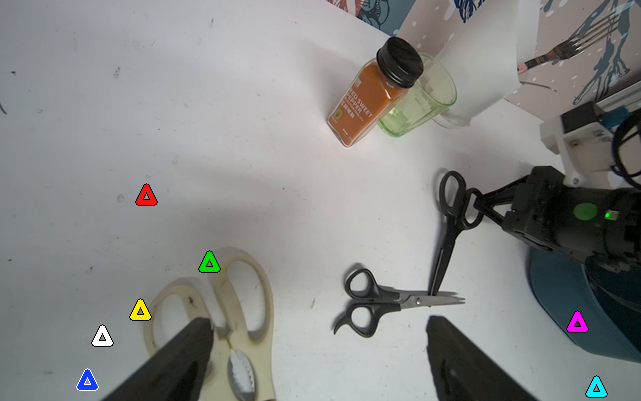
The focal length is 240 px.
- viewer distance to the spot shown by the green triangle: 18.7 centimetres.
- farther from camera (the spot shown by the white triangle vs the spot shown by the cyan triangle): The spot shown by the cyan triangle.
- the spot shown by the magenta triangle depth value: 31.0 centimetres.
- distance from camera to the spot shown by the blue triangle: 14.2 centimetres.
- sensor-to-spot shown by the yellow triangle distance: 16.1 centimetres.
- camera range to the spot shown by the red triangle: 18.4 centimetres.
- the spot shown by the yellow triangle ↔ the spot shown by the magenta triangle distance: 48.2 centimetres.
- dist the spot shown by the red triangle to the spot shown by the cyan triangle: 59.4 centimetres.
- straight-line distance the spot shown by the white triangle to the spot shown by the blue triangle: 2.1 centimetres.
